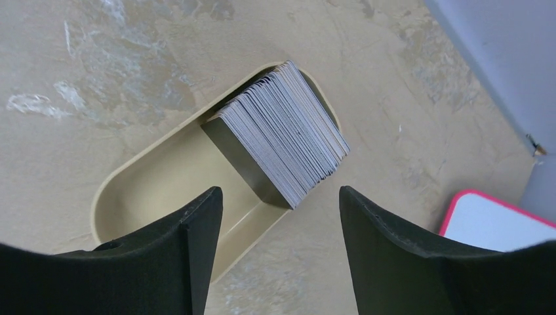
From the look of it, the spot at 56,180 is 19.3 centimeters from the camera.
The segment joining the spot at 398,224 and the spot at 271,246 has a length of 19.1 centimeters.
In this image, the depth of the spot at 271,246 is roughly 26.7 centimeters.
